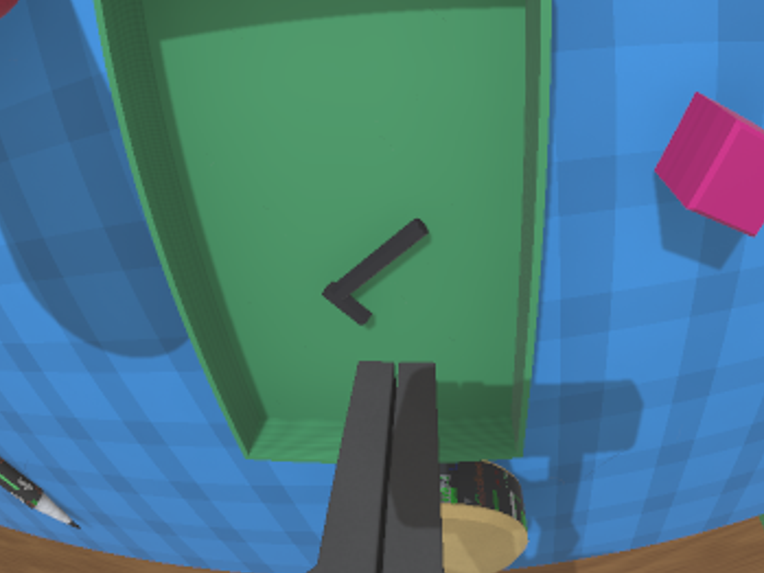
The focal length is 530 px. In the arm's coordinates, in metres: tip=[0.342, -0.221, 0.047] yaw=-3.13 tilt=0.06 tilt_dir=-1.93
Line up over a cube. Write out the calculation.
Cube: at (725, 167)
Going straight down, the gripper lands at: (407, 255)
Offset right in the picture ≈ 0.086 m
Offset up in the picture ≈ 0.043 m
Picture right, in the arm's axes = (cos(yaw), sin(yaw)) = (cos(-3.13), sin(-3.13)) = (-1.000, -0.012)
Picture up, in the arm's axes = (-sin(yaw), cos(yaw)) = (0.012, -1.000)
Move = offset right × picture right + offset up × picture up = 0.086 × (-1.000, -0.012) + 0.043 × (0.012, -1.000) = (-0.085, -0.044) m
New position = tip + move = (0.342, -0.221) + (-0.085, -0.044) = (0.257, -0.265) m
Distance to move = √((-0.085)² + (-0.044)²) = 0.096 m
Lined up before the move (within 0.02 m)? 0.096 ≥ 0.02, so no
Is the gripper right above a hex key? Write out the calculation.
Hex key: at (371, 270)
Going straight down, the gripper lands at: (407, 255)
Offset right in the picture ≈ -0.011 m
Offset up in the picture ≈ -0.002 m
Picture right, in the arm's axes = (cos(yaw), sin(yaw)) = (cos(-3.13), sin(-3.13)) = (-1.000, -0.012)
Picture up, in the arm's axes = (-sin(yaw), cos(yaw)) = (0.012, -1.000)
Move = offset right × picture right + offset up × picture up = -0.011 × (-1.000, -0.012) + (-0.002) × (0.012, -1.000) = (0.011, 0.002) m
New position = tip + move = (0.342, -0.221) + (0.011, 0.002) = (0.353, -0.219) m
Distance to move = √(0.011² + 0.002²) = 0.011 m
Lined up (within 0.02 m)? 0.011 < 0.02, so yes
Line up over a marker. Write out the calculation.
Marker: at (3, 471)
Going straight down, the gripper lands at: (407, 255)
Offset right in the picture ≈ -0.283 m
Offset up in the picture ≈ -0.176 m
Picture right, in the arm's axes = (cos(yaw), sin(yaw)) = (cos(-3.13), sin(-3.13)) = (-1.000, -0.012)
Picture up, in the arm's axes = (-sin(yaw), cos(yaw)) = (0.012, -1.000)
Move = offset right × picture right + offset up × picture up = -0.283 × (-1.000, -0.012) + (-0.176) × (0.012, -1.000) = (0.281, 0.179) m
New position = tip + move = (0.342, -0.221) + (0.281, 0.179) = (0.623, -0.042) m
Distance to move = √(0.281² + 0.179²) = 0.333 m
Lined up before the move (within 0.02 m)? 0.333 ≥ 0.02, so no
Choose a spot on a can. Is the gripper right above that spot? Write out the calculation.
Can: at (480, 519)
Going straight down, the gripper lands at: (407, 255)
Offset right in the picture ≈ 0.028 m
Offset up in the picture ≈ -0.112 m
Picture right, in the arm's axes = (cos(yaw), sin(yaw)) = (cos(-3.13), sin(-3.13)) = (-1.000, -0.012)
Picture up, in the arm's axes = (-sin(yaw), cos(yaw)) = (0.012, -1.000)
Move = offset right × picture right + offset up × picture up = 0.028 × (-1.000, -0.012) + (-0.112) × (0.012, -1.000) = (-0.029, 0.112) m
New position = tip + move = (0.342, -0.221) + (-0.029, 0.112) = (0.313, -0.109) m
Distance to move = √((-0.029)² + 0.112²) = 0.116 m
Lined up (within 0.02 m)? 0.116 ≥ 0.02, so no
